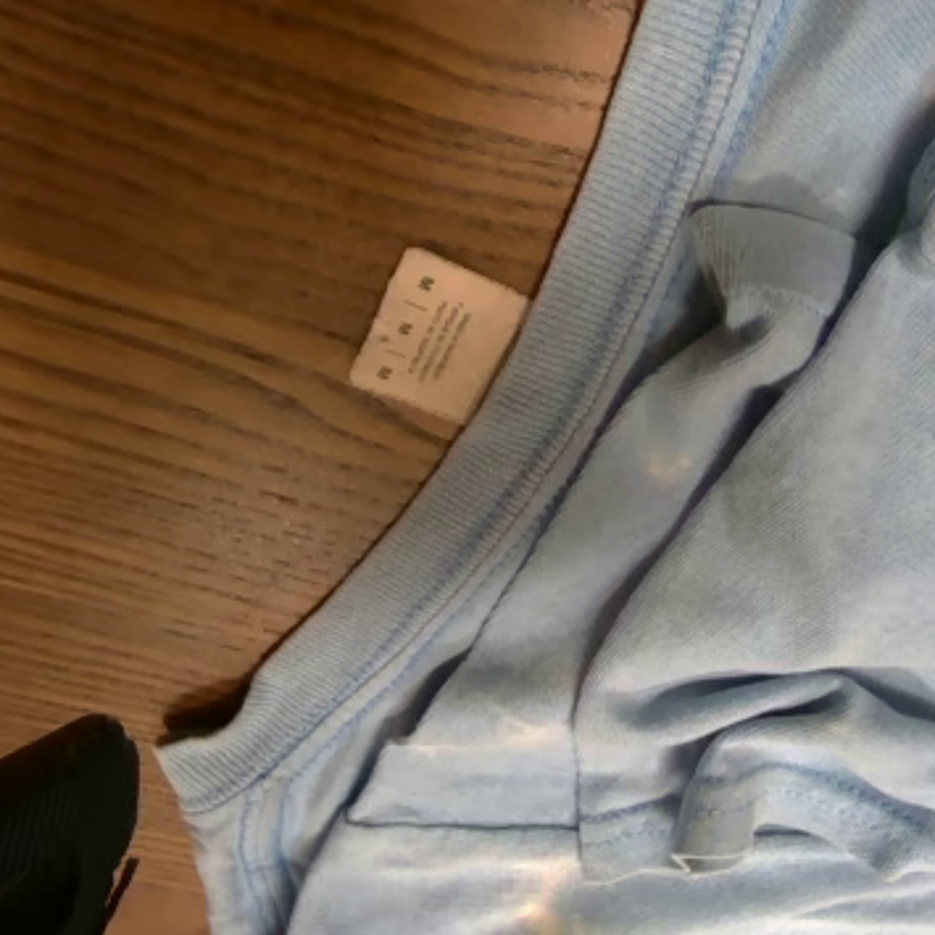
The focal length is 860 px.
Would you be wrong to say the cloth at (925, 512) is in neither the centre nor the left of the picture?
No

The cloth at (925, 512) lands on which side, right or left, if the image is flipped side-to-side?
Left

